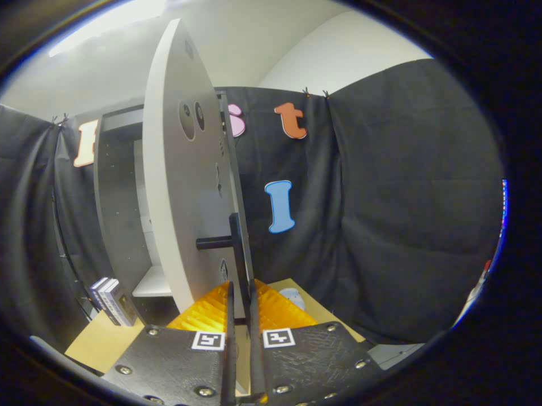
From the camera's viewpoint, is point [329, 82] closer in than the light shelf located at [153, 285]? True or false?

false

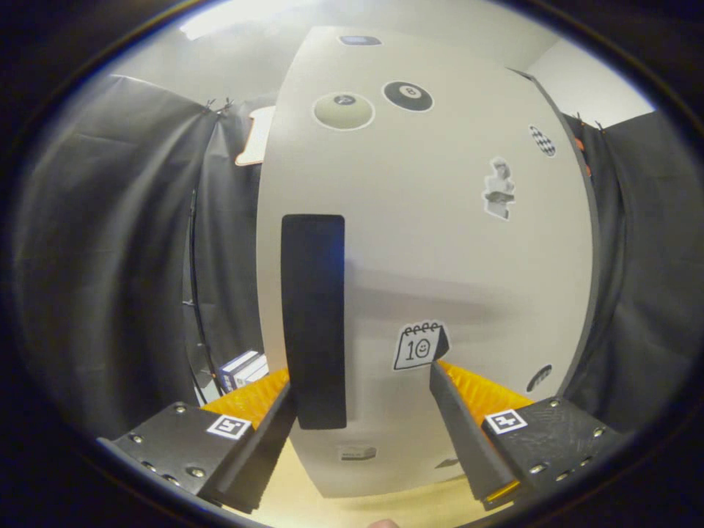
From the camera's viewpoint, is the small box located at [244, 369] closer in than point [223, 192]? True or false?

true

